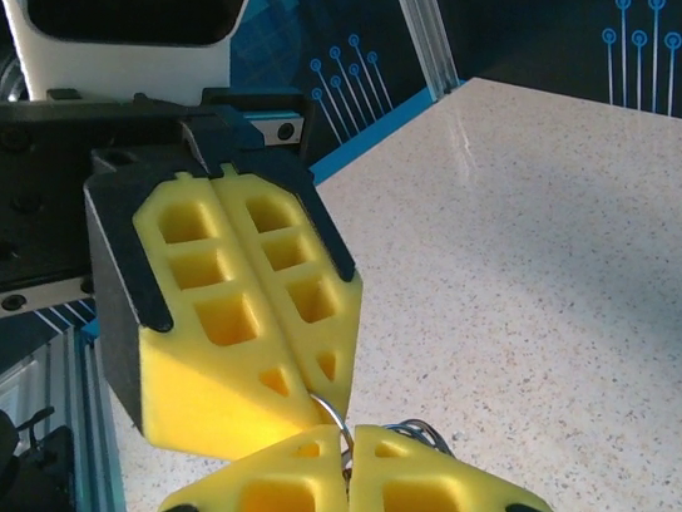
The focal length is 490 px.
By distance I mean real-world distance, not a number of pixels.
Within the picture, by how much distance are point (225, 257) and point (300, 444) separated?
0.133ft

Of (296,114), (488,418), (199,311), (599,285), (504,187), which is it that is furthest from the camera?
(504,187)

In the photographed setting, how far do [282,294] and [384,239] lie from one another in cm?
49.8

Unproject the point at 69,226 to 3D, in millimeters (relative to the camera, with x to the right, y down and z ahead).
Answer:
(-67, -7, 121)

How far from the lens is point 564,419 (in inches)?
13.99

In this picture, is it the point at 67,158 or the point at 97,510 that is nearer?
the point at 67,158

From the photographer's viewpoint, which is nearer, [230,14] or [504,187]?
[230,14]

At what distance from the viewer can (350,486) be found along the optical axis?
67mm

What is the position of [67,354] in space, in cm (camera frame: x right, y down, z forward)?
(-39.3, 14.1, 69.6)

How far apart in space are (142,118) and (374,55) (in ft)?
2.47

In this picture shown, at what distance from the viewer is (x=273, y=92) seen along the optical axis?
15.2 cm

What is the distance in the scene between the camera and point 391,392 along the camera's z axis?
0.43 meters

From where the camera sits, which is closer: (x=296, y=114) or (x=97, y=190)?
(x=97, y=190)

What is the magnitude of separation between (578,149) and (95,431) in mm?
645

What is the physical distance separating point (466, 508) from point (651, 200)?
50.3 centimetres

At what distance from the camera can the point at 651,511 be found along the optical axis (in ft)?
0.97

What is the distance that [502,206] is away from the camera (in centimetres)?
55.1

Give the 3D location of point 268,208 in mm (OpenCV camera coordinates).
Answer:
(-17, -11, 116)

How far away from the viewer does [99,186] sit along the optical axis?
98mm

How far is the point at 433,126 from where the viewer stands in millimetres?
741

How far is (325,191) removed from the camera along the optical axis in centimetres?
73.2

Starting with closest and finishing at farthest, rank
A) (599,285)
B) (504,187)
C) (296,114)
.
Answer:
1. (296,114)
2. (599,285)
3. (504,187)

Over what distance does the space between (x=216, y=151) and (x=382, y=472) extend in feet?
0.26
